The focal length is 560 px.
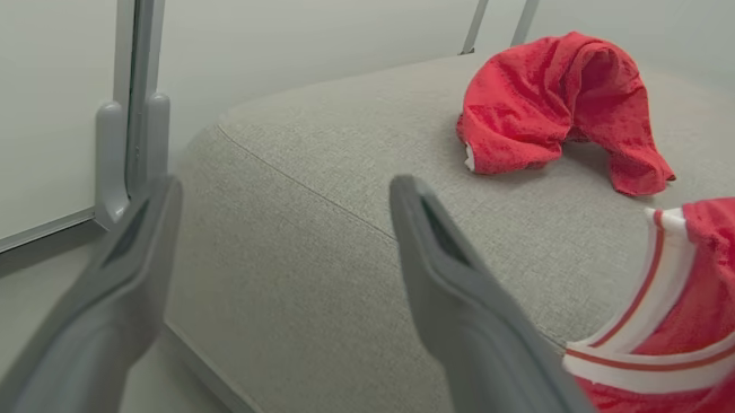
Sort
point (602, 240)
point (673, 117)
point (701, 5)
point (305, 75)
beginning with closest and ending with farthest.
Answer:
point (602, 240) → point (673, 117) → point (305, 75) → point (701, 5)

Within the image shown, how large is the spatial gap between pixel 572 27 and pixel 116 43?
1131 mm

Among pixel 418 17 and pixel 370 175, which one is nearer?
pixel 370 175

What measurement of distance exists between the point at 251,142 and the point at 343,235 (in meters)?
0.134

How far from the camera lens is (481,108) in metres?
0.464

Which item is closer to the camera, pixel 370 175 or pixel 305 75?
pixel 370 175

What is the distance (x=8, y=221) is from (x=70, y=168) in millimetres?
100

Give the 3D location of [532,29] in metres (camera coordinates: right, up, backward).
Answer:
(0.425, 0.457, -1.435)

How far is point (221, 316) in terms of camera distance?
50.0 centimetres

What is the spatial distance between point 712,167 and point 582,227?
0.274 metres

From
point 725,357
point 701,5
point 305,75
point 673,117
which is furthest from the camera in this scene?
point 701,5

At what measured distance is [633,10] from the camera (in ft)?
4.251

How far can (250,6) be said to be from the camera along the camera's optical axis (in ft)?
2.683

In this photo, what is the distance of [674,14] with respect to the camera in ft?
4.101

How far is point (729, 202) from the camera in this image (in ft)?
0.808

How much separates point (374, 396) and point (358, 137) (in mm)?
213

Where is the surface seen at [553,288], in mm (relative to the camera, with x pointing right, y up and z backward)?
(118, -51, -373)

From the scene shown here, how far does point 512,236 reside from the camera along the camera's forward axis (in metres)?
0.403

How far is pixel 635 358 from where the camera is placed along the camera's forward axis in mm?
269

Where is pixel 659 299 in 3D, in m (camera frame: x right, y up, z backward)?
(0.127, -0.040, -0.258)

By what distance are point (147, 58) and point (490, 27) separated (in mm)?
1073

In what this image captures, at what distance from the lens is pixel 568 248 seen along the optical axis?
15.77 inches
